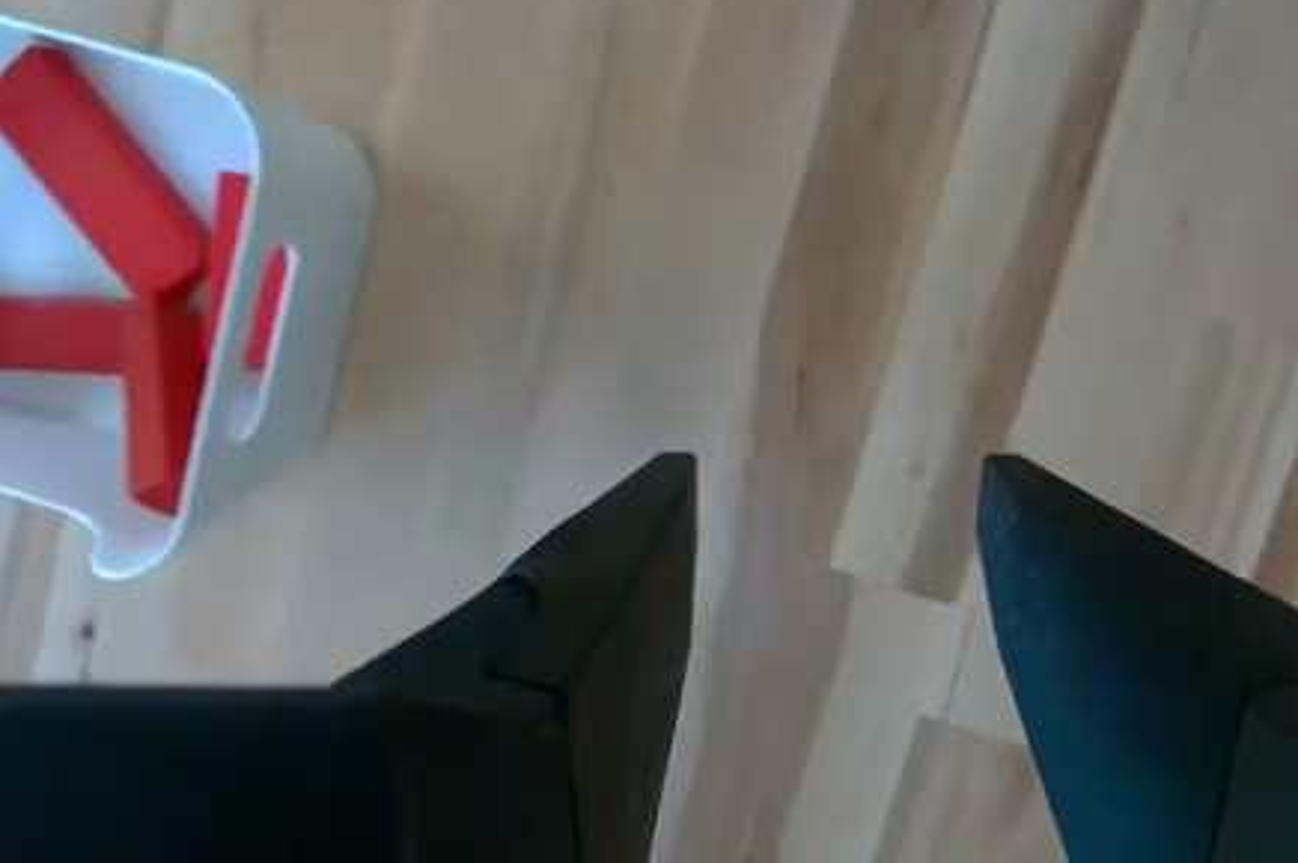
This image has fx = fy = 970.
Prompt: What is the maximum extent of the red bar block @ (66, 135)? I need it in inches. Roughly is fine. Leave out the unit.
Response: 4

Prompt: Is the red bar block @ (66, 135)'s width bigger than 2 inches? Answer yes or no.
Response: No

